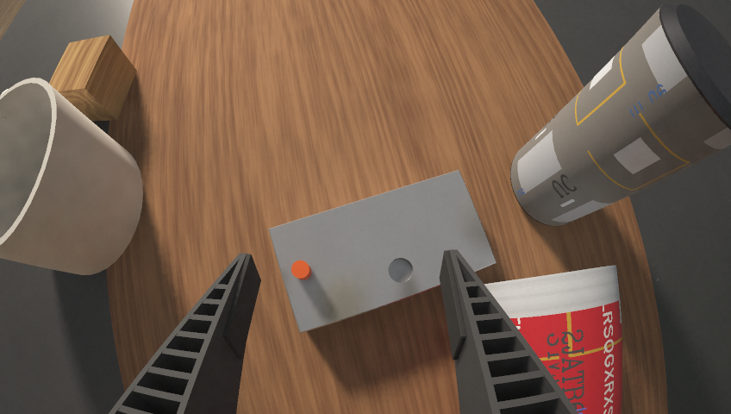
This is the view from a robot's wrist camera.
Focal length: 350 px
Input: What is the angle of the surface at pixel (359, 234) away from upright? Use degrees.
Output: 90°
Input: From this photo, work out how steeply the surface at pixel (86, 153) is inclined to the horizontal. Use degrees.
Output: 90°
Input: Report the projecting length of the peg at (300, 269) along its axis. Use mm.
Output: 11 mm
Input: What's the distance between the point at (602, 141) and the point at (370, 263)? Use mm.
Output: 110 mm
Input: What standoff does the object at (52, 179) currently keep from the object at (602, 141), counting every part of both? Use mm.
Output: 214 mm
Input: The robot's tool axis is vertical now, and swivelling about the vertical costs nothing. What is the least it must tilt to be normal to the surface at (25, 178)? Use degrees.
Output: 90°
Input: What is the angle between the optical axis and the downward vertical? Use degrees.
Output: 16°
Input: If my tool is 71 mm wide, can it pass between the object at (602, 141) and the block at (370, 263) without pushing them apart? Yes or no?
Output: no
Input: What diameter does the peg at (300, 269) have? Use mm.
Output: 8 mm
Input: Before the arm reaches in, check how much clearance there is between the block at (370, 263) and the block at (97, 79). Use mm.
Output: 142 mm
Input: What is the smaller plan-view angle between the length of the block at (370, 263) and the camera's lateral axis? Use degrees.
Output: 19°
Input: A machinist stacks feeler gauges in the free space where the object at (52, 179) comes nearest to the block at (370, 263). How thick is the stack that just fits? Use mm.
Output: 85 mm
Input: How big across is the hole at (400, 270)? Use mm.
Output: 11 mm
